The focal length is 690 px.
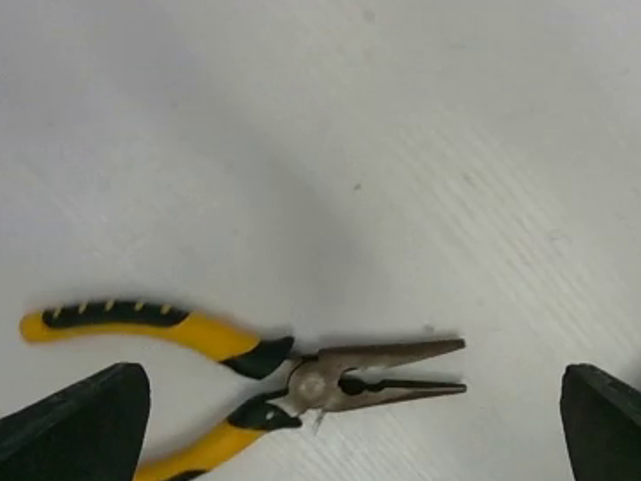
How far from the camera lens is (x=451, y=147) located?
10.30 inches

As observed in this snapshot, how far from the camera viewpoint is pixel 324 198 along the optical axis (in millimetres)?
262

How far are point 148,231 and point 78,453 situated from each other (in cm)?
15.2

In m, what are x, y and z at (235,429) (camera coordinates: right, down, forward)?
(-0.032, 0.072, 0.260)

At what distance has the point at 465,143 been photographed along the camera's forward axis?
0.859ft

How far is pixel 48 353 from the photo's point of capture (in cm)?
26.5

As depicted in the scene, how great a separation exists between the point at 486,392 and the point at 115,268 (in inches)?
6.00

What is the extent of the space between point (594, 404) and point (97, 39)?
21.1 centimetres

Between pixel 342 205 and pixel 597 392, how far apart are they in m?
0.154

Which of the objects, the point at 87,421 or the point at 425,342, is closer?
the point at 87,421

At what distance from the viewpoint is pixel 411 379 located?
0.884ft

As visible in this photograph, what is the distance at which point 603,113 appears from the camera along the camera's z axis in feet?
0.860

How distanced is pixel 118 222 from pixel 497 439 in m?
0.172

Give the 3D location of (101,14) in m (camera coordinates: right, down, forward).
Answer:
(-0.076, -0.078, 0.255)

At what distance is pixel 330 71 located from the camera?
0.847 ft

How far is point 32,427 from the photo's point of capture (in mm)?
107

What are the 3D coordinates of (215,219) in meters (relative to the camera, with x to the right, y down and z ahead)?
(-0.038, -0.007, 0.262)

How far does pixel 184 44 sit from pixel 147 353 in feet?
0.375

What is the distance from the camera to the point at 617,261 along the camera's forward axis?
0.268 metres

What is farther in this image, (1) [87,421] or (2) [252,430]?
(2) [252,430]
